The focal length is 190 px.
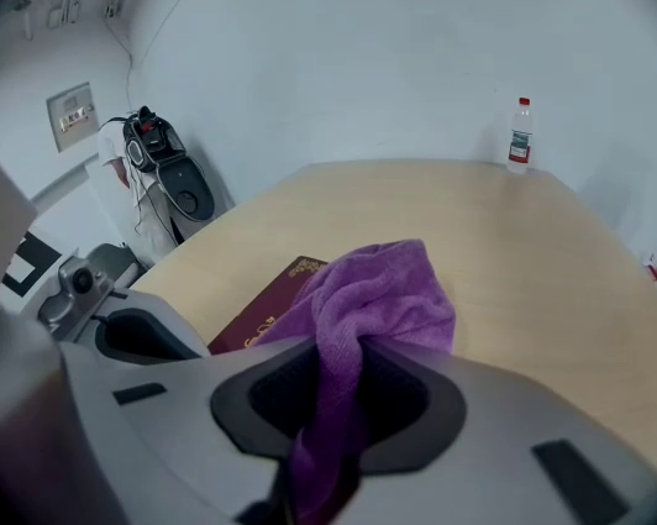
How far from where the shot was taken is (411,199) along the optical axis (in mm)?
370

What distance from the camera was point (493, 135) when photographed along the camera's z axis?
42.7 centimetres

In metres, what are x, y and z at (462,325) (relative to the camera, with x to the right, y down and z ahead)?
(0.133, 0.066, 0.158)

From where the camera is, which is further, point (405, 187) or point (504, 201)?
point (405, 187)

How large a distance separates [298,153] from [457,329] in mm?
977

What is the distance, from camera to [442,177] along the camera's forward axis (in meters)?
0.438

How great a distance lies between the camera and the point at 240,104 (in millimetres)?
776

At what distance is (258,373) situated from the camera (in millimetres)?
67

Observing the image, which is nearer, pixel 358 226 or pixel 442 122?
pixel 358 226

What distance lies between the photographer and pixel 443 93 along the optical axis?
420 millimetres

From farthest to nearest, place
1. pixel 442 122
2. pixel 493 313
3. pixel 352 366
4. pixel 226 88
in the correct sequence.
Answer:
pixel 226 88 → pixel 442 122 → pixel 493 313 → pixel 352 366

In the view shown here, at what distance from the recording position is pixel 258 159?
98.6 centimetres

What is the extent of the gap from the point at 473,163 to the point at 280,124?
0.884 m

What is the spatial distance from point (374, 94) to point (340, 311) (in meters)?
0.804

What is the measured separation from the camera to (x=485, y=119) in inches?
15.97

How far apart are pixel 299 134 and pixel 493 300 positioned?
3.162 feet

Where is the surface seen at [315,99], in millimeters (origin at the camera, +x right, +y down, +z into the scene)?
(-66, -701, 630)

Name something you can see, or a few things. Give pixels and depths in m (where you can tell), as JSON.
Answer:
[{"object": "small bottle", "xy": [520, 131]}, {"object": "cloth", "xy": [385, 298], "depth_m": 0.113}, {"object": "book", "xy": [264, 314], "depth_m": 0.162}]
